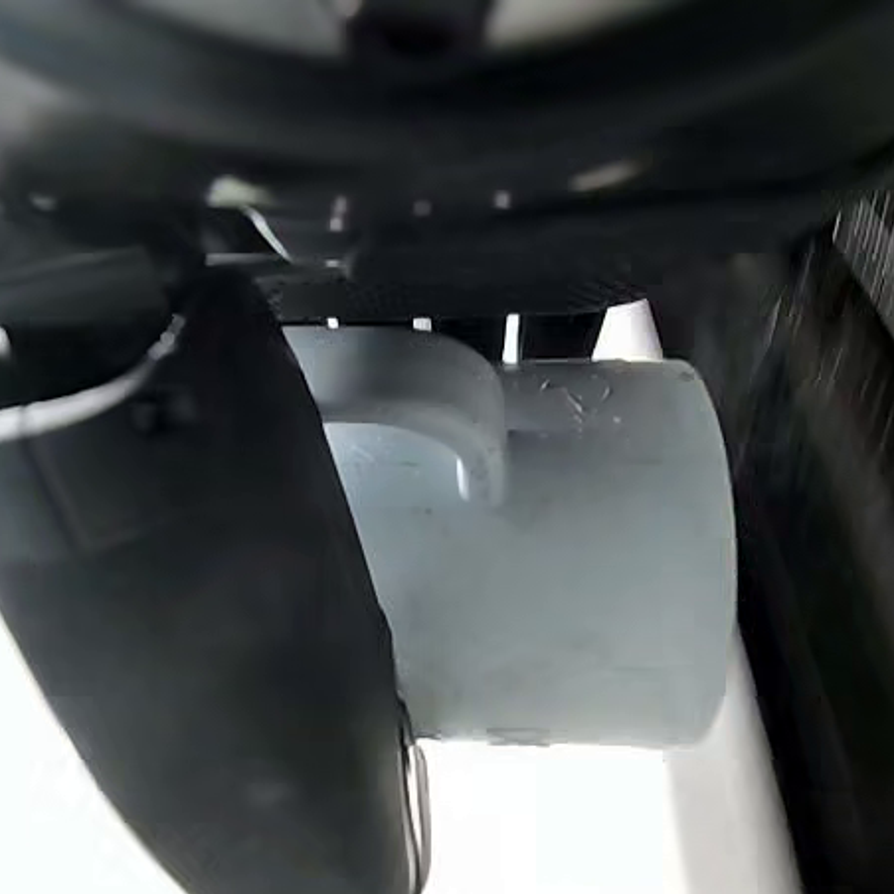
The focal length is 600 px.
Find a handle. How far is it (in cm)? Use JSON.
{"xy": [420, 402], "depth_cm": 8.7}
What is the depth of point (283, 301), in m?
0.08
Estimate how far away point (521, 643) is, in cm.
9.8
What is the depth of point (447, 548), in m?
0.10
